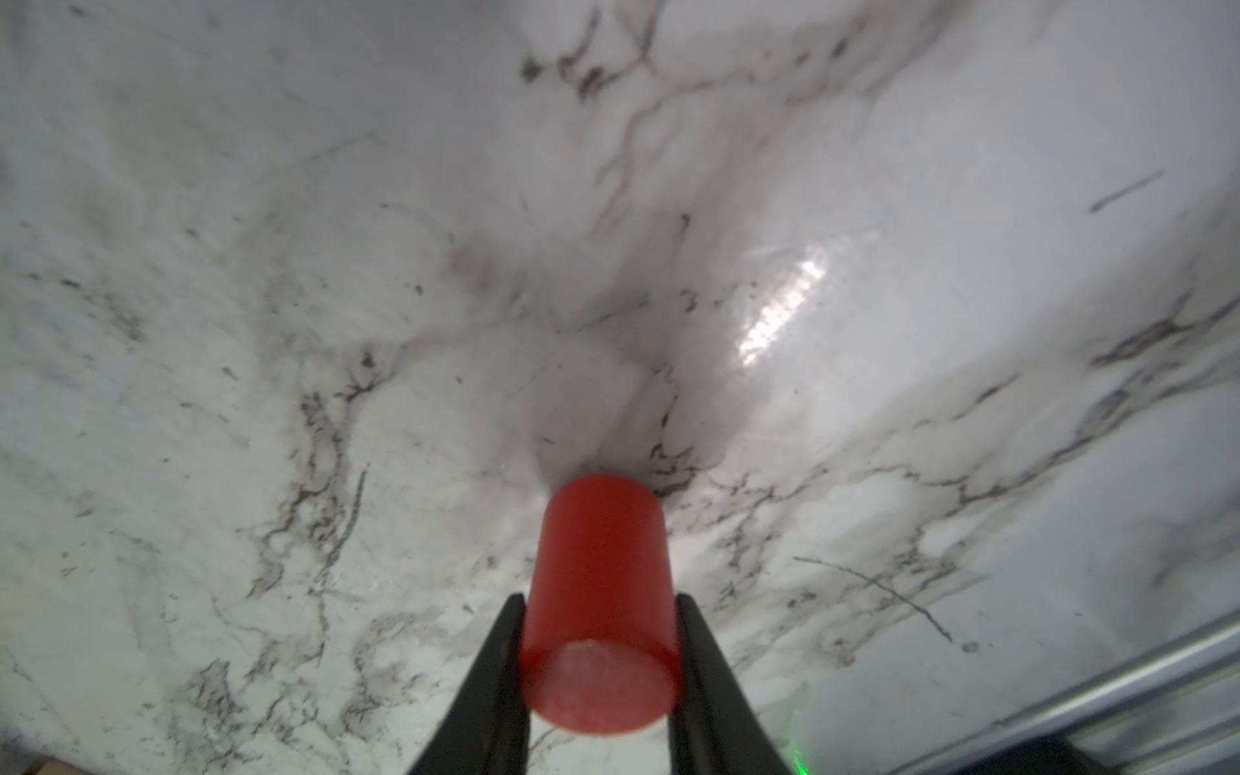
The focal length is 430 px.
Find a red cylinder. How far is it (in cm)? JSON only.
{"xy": [600, 644], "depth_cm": 7.0}
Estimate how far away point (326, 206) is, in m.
0.084
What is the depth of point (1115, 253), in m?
0.078
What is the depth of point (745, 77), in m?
0.070
